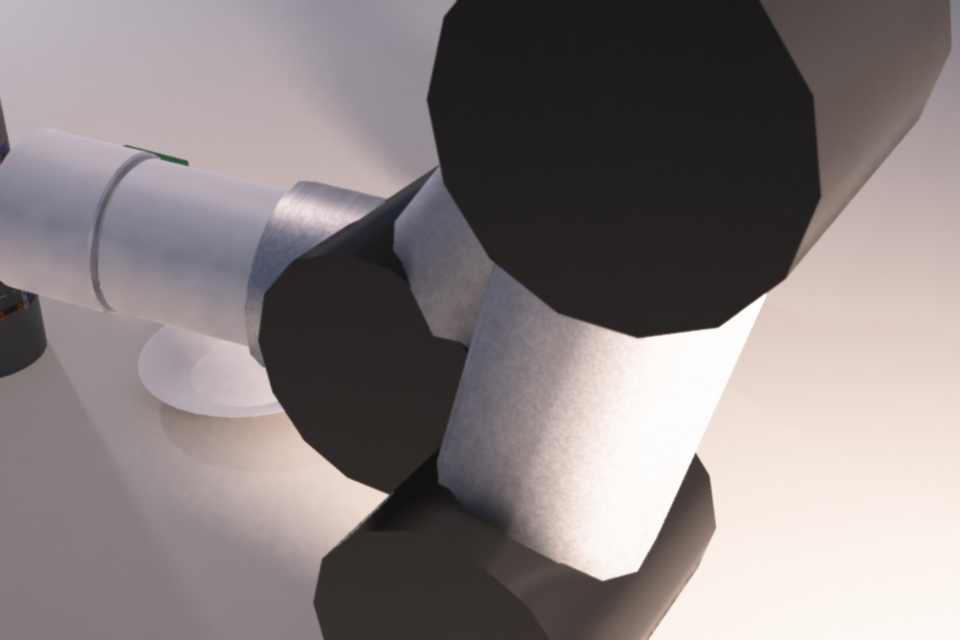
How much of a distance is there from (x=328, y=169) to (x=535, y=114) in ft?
2.715

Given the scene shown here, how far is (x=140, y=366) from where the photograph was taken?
838 millimetres

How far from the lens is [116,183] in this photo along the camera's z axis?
1.773 feet

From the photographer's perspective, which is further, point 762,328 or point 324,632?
point 762,328

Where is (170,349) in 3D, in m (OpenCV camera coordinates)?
(-0.201, 0.019, 0.865)

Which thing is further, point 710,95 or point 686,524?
point 686,524

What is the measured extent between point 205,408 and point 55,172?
0.289 metres

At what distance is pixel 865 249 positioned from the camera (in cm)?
101.5

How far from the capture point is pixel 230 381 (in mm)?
849

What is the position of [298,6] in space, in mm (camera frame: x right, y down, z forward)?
(-206, -356, 1512)

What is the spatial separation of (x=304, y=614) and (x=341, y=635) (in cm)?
22.0

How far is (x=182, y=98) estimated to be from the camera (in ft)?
4.173

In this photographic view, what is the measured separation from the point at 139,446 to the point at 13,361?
12.6cm

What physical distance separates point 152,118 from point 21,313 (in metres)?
0.419

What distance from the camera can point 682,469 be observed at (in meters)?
0.415

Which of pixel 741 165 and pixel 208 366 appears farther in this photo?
pixel 208 366

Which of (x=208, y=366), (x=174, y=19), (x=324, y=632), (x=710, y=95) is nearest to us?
(x=710, y=95)

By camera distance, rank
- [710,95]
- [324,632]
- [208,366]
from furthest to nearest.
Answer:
[208,366] > [324,632] > [710,95]

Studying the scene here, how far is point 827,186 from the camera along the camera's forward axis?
0.973 feet

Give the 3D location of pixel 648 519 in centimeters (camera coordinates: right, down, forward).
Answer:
(5.4, 6.3, 42.3)

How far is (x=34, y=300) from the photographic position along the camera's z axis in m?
0.865

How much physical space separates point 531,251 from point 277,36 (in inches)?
44.97

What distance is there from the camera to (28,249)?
1.775 feet
